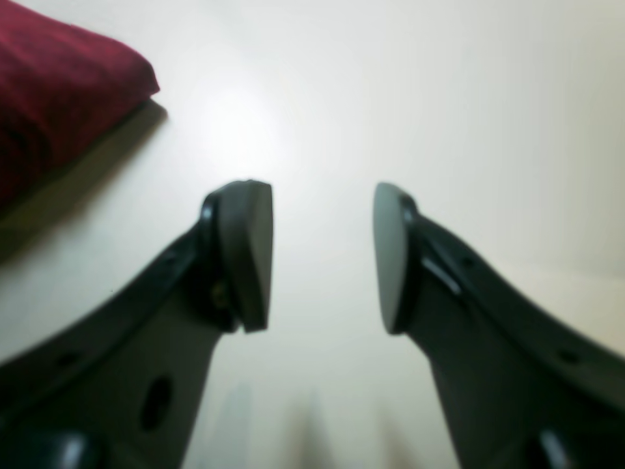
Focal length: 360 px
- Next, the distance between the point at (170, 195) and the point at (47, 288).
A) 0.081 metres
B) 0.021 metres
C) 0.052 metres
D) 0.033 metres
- A)
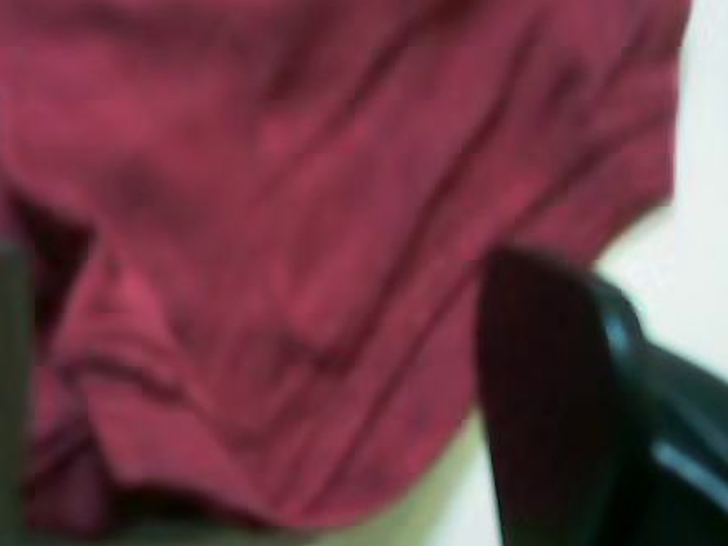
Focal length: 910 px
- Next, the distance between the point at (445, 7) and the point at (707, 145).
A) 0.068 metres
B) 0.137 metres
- A)
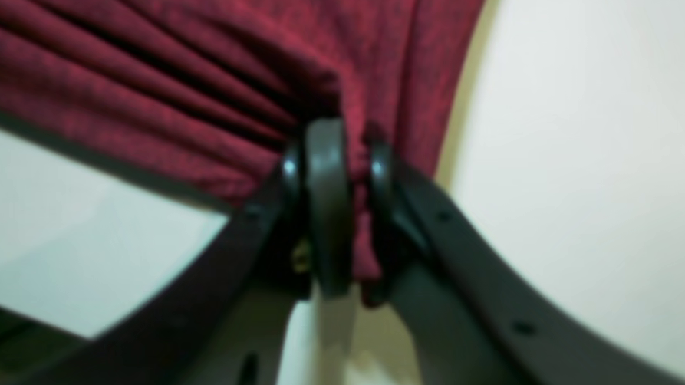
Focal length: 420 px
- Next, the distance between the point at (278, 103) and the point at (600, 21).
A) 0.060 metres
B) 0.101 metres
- B)
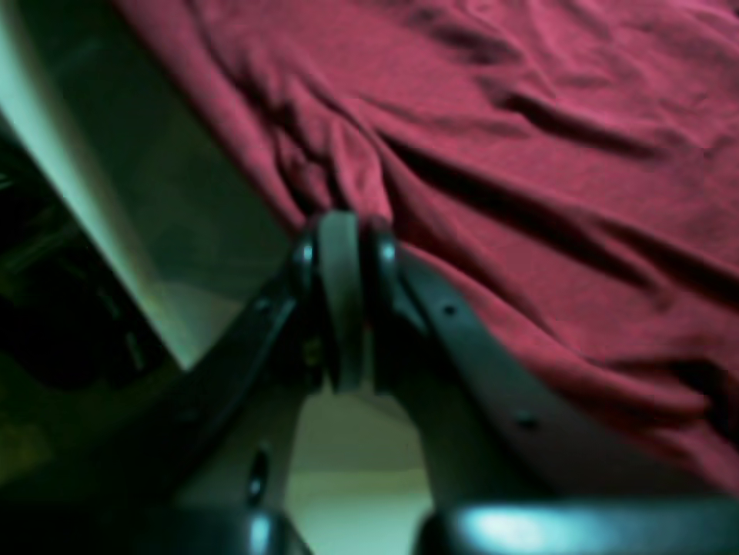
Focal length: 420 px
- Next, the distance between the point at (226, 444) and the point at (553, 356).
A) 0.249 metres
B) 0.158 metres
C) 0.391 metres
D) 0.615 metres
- B)
